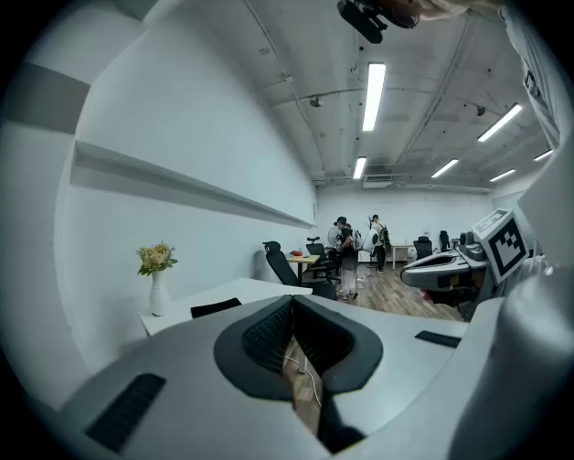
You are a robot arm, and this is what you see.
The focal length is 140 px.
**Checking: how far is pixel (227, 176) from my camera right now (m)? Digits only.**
1.02

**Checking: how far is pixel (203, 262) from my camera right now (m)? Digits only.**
0.97

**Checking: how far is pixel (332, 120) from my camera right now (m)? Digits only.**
2.21

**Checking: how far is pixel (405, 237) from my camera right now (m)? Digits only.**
4.02

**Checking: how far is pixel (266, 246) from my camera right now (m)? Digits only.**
1.65

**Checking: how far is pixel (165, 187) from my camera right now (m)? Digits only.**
0.69

